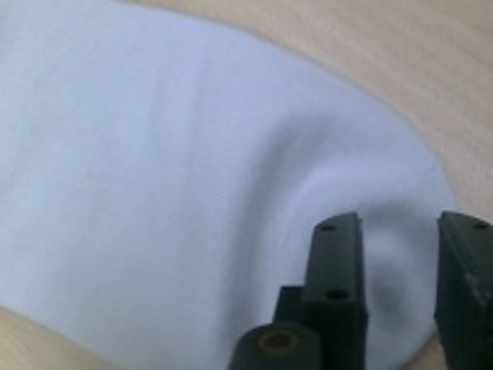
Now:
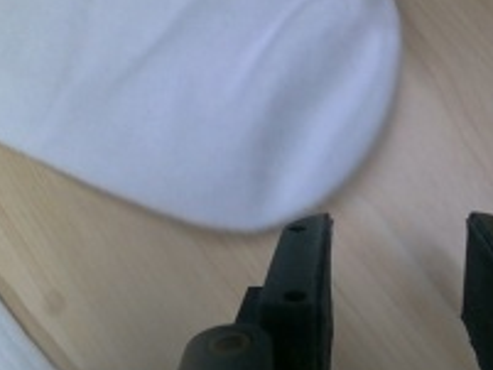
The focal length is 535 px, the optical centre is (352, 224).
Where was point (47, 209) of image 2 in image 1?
out of view
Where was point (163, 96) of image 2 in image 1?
out of view
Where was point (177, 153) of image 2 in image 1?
out of view
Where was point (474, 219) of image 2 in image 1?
on the gripper
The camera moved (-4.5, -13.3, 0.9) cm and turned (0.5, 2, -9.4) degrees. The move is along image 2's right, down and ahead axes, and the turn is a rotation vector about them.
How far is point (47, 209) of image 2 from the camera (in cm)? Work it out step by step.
Match in image 1: out of view, so can't triangulate
Estimated depth ≈ 14.3 cm
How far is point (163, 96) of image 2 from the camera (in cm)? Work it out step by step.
Match in image 1: out of view, so can't triangulate
Estimated depth ≈ 14.5 cm
